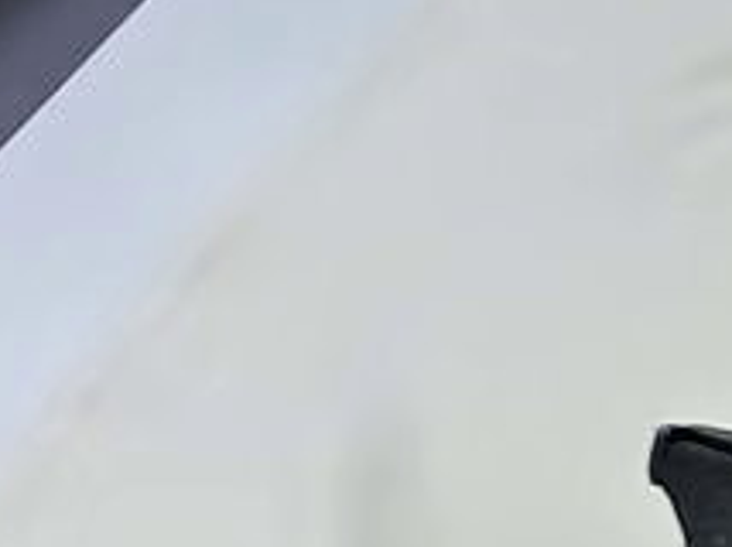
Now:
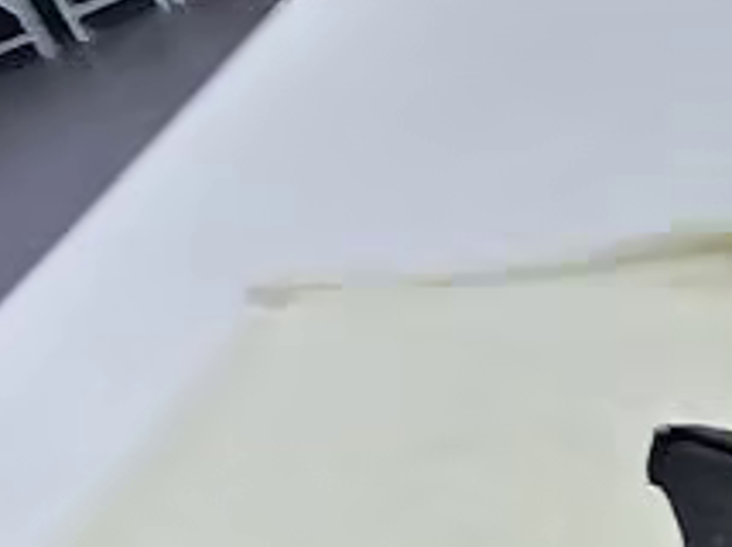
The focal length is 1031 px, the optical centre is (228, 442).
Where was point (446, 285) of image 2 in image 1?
out of view
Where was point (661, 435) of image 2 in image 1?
on the gripper
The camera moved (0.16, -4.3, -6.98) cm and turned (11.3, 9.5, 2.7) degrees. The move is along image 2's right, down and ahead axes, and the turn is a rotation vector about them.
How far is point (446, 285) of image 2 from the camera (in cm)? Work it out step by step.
Same point in image 1: out of view, so can't triangulate
Estimated depth ≈ 41.5 cm
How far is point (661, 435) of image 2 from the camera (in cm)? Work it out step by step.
Same point in image 1: it moves with the camera, so can't triangulate
Estimated depth ≈ 9.8 cm
